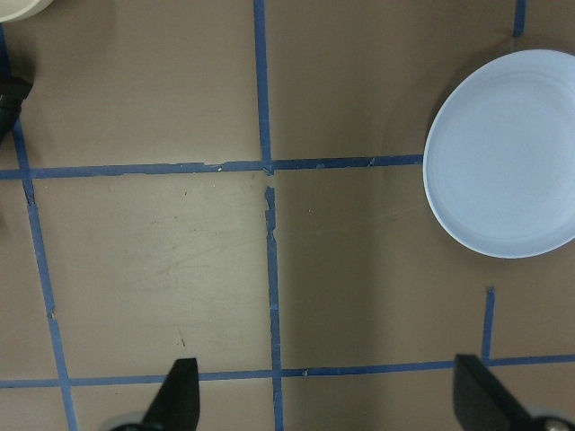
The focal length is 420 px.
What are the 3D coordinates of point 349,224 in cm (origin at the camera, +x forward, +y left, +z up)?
(43.9, -6.2, -0.7)

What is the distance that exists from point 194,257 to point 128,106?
0.539ft

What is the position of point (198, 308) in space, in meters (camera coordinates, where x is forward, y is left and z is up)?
(0.458, 0.101, -0.100)

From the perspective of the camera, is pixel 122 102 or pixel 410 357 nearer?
pixel 122 102

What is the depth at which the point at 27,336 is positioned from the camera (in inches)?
18.07

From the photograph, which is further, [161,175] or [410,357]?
[410,357]

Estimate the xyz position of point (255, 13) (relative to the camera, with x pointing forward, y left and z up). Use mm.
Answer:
(385, 32, 188)

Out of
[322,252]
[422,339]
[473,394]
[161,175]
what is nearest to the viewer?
[473,394]

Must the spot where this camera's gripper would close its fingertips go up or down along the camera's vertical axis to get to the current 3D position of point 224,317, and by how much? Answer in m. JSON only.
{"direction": "down", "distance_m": 0.054}

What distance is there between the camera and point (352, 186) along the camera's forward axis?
0.429 meters

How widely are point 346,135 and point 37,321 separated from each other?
15.27 inches

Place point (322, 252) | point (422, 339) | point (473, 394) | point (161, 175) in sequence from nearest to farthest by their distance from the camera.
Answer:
point (473, 394)
point (161, 175)
point (322, 252)
point (422, 339)

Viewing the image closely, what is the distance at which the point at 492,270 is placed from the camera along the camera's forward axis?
0.459 m

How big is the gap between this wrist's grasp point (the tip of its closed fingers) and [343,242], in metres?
0.289

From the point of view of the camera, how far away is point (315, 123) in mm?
412

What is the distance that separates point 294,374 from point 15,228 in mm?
339

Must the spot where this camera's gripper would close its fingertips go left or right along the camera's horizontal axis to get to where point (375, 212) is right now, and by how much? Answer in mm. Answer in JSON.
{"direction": "right", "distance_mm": 78}

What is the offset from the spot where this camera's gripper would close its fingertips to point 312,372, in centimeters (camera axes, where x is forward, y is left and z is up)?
(32.2, -1.3, -12.2)

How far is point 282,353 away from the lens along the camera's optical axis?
1.559ft

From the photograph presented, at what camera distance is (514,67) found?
0.391 meters

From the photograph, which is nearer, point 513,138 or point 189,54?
point 189,54

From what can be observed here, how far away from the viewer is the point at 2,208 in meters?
0.422

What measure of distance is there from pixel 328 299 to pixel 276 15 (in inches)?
11.53

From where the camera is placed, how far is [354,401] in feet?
1.624

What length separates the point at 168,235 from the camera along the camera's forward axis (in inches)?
17.14

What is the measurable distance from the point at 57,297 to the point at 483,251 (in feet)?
1.482

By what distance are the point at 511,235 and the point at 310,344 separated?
9.72 inches
